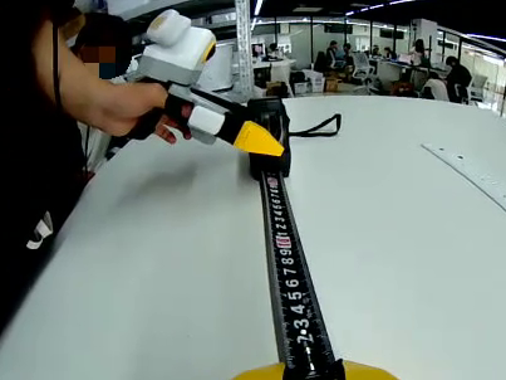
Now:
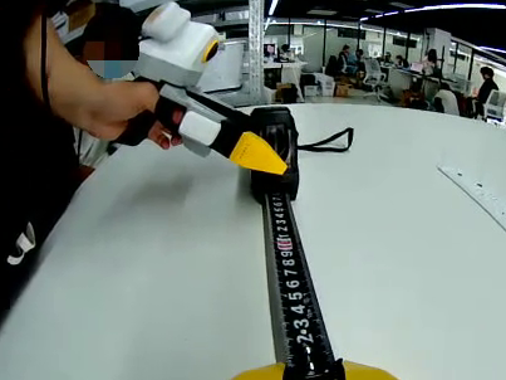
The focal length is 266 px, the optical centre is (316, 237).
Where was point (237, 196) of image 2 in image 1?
[238, 179]
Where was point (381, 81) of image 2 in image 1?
[370, 74]
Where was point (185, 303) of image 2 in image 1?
[196, 267]
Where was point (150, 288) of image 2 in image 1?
[163, 259]
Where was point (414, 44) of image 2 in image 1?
[402, 36]
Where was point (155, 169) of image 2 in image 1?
[159, 161]
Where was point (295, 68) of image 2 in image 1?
[284, 66]
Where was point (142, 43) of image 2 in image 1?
[147, 48]
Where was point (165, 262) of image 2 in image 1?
[176, 236]
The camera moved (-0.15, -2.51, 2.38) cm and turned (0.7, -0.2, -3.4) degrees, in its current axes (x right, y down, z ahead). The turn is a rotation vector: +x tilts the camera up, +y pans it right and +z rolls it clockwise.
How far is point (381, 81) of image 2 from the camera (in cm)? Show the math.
In image 1: (370, 74)
Lens distortion: too large to triangulate
Estimated depth ≈ 440.0 cm
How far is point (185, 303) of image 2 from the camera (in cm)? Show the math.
In image 1: (196, 267)
Lens distortion: too large to triangulate
Estimated depth ≈ 15.8 cm
